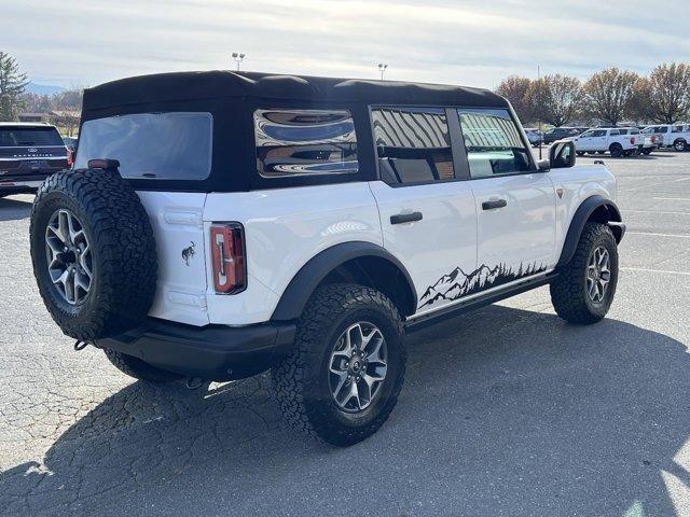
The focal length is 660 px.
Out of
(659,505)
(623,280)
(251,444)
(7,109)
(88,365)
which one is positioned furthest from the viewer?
(7,109)

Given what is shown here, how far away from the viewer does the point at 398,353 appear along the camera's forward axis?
3.76 m

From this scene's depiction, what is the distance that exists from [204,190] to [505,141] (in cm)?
259

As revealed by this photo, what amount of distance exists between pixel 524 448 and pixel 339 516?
114 centimetres

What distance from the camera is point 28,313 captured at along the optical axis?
19.9 ft

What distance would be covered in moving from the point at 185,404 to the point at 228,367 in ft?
4.11

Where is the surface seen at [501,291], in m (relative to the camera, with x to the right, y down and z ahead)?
(1.13, 0.24, 4.77)

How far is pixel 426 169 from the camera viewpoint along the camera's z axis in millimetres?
4156

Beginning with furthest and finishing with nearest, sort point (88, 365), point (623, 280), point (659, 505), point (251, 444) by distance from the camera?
point (623, 280) > point (88, 365) > point (251, 444) > point (659, 505)

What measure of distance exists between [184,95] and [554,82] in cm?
7949

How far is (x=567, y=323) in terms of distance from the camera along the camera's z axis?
5684 mm

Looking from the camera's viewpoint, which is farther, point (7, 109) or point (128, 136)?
point (7, 109)

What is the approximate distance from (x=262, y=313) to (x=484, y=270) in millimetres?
1908

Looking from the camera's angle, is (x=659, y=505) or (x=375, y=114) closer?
(x=659, y=505)

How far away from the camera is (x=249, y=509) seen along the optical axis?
9.88ft

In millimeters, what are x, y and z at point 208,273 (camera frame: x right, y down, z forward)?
(-640, 68, 3113)

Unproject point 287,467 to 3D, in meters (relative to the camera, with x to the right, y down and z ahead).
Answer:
(-0.29, 1.07, 3.38)

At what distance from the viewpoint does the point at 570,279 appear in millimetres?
5359

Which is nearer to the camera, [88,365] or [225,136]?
[225,136]

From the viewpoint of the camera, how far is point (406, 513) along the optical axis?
296 centimetres

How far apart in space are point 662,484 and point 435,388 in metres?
1.54

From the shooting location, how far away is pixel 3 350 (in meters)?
5.11

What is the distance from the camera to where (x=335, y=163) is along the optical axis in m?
3.67
